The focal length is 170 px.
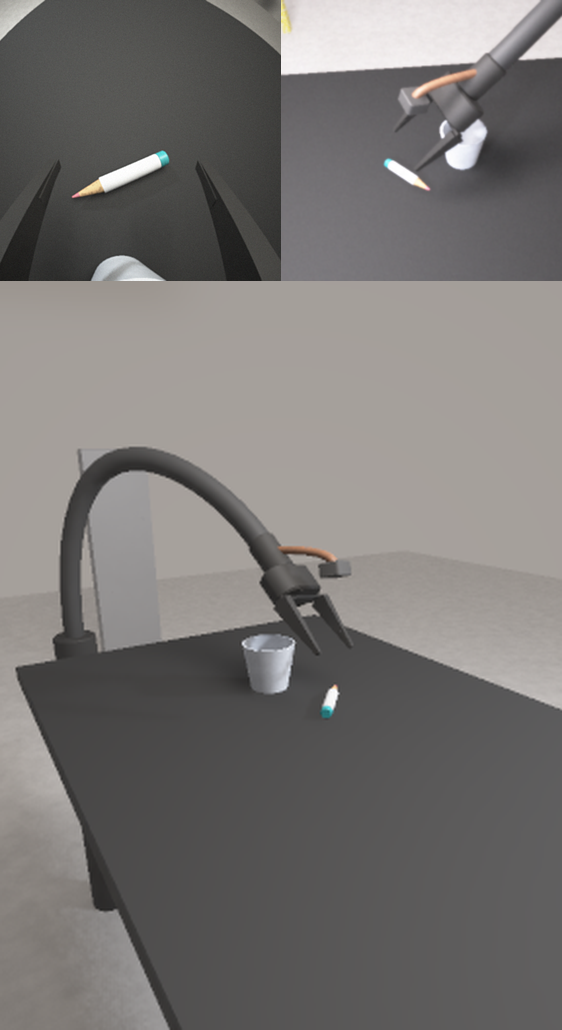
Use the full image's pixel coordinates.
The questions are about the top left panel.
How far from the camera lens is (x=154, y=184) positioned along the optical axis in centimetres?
20.5

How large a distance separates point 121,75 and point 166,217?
0.648 feet

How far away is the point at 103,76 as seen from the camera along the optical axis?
22.8 centimetres

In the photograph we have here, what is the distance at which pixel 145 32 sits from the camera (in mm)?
272

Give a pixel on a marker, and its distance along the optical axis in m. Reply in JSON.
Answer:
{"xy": [126, 174], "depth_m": 0.183}

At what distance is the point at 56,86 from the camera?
208mm

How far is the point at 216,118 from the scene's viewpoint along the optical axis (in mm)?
254

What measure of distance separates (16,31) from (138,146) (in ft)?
1.00

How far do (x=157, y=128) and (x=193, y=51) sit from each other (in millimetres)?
180

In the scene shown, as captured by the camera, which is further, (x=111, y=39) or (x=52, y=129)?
(x=111, y=39)

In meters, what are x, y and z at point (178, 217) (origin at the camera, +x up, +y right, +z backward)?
(-0.096, 0.048, -0.201)

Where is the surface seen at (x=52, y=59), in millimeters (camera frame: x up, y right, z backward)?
(121, -130, -217)

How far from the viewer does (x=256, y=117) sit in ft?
0.92

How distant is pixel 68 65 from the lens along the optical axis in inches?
8.70

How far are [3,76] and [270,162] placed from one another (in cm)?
47.5

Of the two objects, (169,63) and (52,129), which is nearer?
(52,129)

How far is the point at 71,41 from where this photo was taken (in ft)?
0.77
